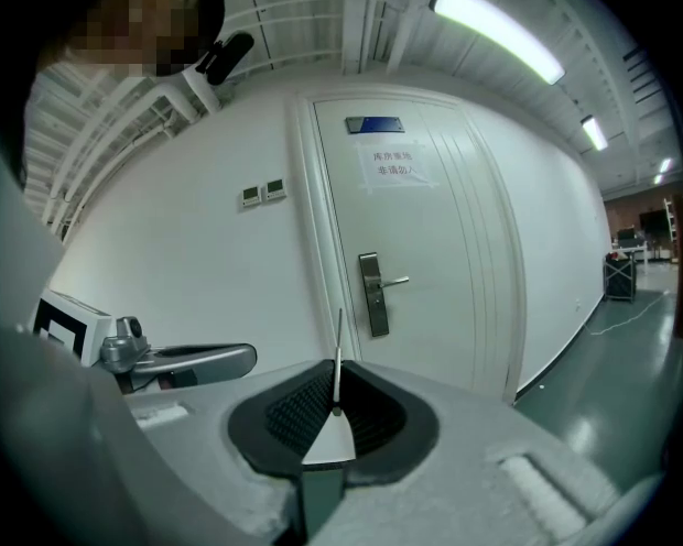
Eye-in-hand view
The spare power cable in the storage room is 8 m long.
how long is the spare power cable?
8 m
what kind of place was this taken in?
indoors, a workshop or office hallway
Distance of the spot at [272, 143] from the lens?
It's about 625 mm away.
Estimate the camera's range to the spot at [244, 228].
About 614 mm from the camera.
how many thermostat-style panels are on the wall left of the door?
There are two.
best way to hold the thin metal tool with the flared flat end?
grip it firmly by the thin shaft
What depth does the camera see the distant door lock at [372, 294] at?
Roughly 628 mm from the viewpoint.
